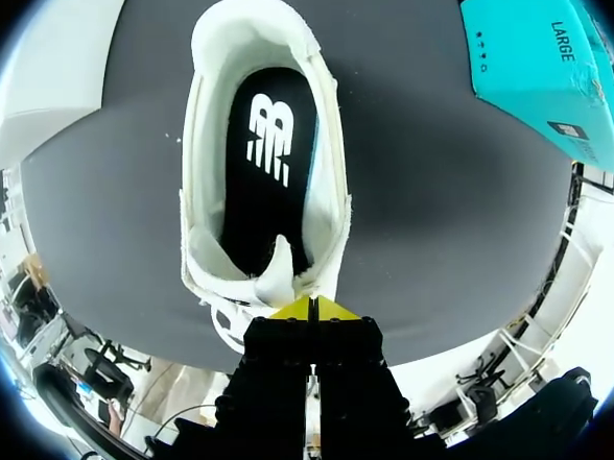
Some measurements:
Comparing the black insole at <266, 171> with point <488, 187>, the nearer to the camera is the black insole at <266, 171>.
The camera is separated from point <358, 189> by 18.6 centimetres.
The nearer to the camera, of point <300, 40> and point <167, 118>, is point <300, 40>.
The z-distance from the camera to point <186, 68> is 13.5 centimetres.
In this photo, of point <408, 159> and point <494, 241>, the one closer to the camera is point <408, 159>.
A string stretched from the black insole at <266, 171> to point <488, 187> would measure 24.2 centimetres.
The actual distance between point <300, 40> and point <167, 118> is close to 15.5 centimetres.
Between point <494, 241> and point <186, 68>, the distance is 40.5 centimetres.
